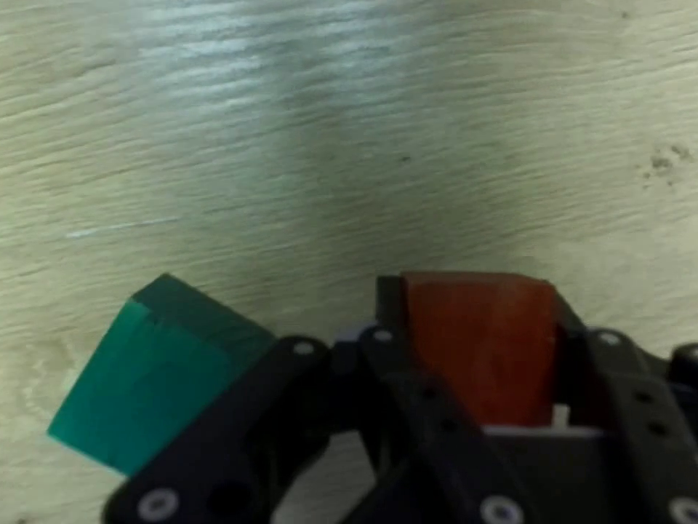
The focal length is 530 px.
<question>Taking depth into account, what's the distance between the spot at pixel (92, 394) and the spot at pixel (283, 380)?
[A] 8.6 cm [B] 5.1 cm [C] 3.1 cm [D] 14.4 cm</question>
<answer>A</answer>
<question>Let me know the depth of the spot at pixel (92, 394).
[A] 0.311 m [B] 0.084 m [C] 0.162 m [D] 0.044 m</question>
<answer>C</answer>
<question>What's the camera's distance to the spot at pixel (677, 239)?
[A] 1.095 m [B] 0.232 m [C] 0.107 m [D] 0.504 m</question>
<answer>B</answer>
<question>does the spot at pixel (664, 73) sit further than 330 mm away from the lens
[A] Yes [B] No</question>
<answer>B</answer>
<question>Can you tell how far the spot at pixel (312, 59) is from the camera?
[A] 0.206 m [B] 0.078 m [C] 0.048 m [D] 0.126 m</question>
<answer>A</answer>
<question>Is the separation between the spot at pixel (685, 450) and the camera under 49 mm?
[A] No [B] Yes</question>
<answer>A</answer>
